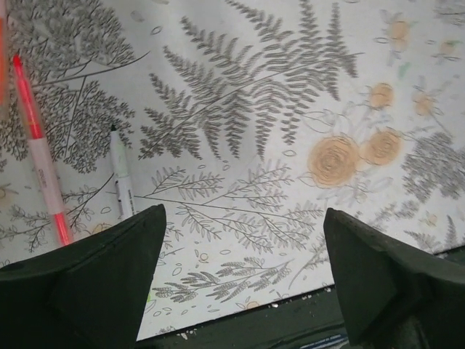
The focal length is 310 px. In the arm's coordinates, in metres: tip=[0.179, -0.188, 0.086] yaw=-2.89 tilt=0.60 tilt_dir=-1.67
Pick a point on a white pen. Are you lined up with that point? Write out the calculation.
White pen: pixel (118, 148)
Going straight down, the gripper lands at: (220, 172)
Offset right in the image ~ -0.065 m
Offset up in the image ~ 0.022 m
Image right, in the arm's axes = (cos(yaw), sin(yaw)) = (cos(-2.89), sin(-2.89)) = (-0.969, -0.249)
Image up, in the arm's axes = (-sin(yaw), cos(yaw)) = (0.249, -0.969)
Move = offset right * image right + offset up * image up = -0.065 * (-0.969, -0.249) + 0.022 * (0.249, -0.969) = (0.068, -0.005) m
New position = tip + move = (0.179, -0.188) + (0.068, -0.005) = (0.247, -0.193) m
Distance to move = sqrt(0.068**2 + (-0.005)**2) = 0.068 m
Lined up (within 0.02 m)? 0.068 >= 0.02, so no
